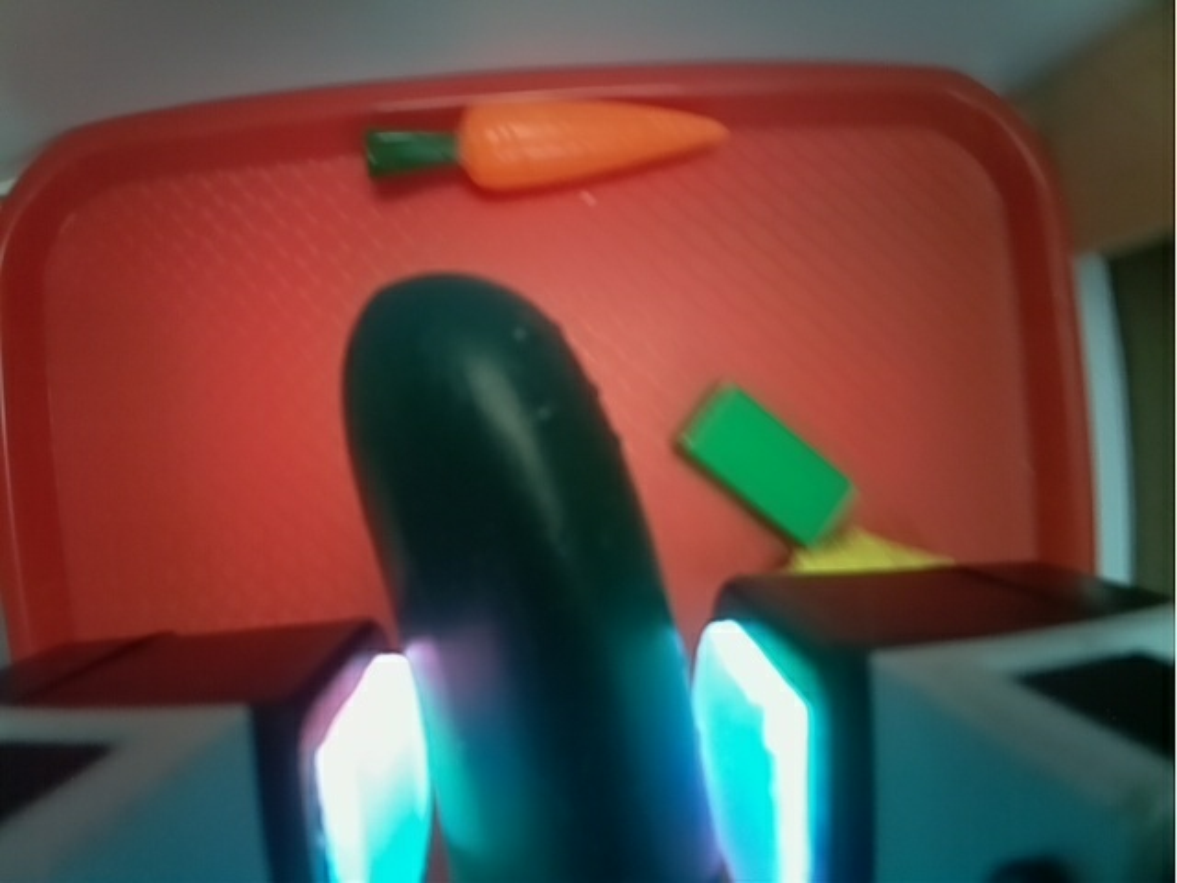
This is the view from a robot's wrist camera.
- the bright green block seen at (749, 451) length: 6 centimeters
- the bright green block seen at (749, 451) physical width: 3 centimeters
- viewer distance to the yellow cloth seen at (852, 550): 21 centimeters
